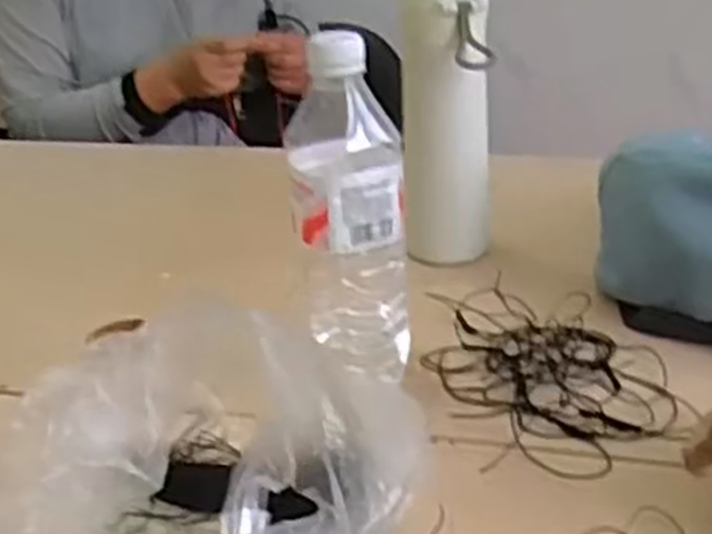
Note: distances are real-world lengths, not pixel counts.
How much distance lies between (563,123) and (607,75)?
122 mm

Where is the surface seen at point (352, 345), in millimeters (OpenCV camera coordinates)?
(-2, 51, 629)

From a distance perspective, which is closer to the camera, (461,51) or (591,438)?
(591,438)

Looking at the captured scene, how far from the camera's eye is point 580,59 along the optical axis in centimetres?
177.0

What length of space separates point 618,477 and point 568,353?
12.7 cm

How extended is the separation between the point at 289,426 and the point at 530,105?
1525 millimetres

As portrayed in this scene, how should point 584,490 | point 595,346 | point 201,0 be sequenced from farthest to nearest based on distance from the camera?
point 201,0 > point 595,346 > point 584,490

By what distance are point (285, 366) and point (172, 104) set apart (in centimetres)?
93.2

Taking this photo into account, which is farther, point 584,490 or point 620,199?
point 620,199

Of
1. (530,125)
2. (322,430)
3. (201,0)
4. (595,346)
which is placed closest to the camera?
(322,430)

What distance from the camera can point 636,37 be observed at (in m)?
1.700

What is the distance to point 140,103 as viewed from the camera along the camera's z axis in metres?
1.316

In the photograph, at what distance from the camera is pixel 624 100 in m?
1.745

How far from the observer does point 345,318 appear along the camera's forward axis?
2.077 ft

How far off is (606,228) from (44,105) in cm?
89.0

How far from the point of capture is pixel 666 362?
639 millimetres

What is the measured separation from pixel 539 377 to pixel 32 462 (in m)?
0.309

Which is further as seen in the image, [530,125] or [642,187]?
[530,125]

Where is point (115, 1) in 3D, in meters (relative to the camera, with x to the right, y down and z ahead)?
(-0.340, -0.375, 1.390)

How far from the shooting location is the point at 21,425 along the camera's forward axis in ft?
1.619

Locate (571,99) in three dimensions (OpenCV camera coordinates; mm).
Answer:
(403, -313, 1805)

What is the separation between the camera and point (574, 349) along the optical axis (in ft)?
2.126

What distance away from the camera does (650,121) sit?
1717mm
